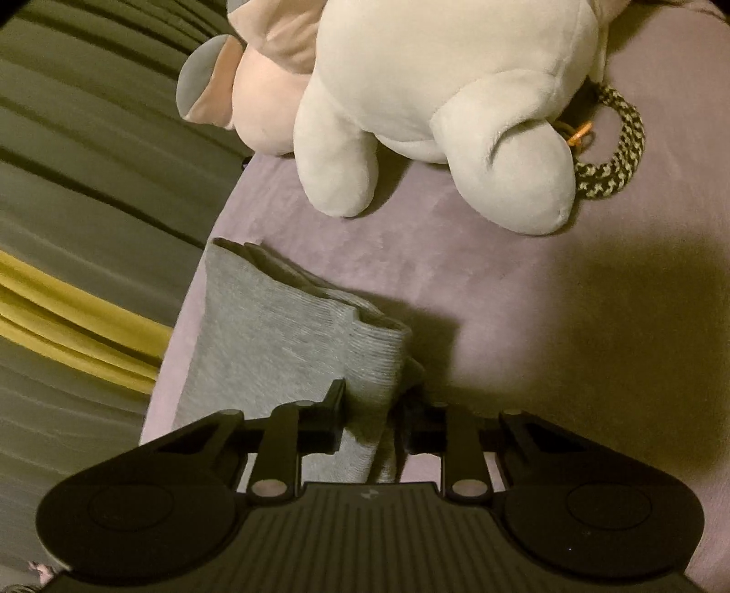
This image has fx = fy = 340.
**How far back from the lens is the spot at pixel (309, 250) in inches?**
9.7

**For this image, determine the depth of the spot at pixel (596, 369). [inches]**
4.2

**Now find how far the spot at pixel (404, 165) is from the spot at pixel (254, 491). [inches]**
8.1

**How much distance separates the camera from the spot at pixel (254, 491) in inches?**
2.2

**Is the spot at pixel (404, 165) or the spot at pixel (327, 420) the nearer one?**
spot at pixel (327, 420)

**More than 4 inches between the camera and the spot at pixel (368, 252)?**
yes

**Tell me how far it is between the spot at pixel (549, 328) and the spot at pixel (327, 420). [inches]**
3.7

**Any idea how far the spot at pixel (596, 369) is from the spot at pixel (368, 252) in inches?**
5.7

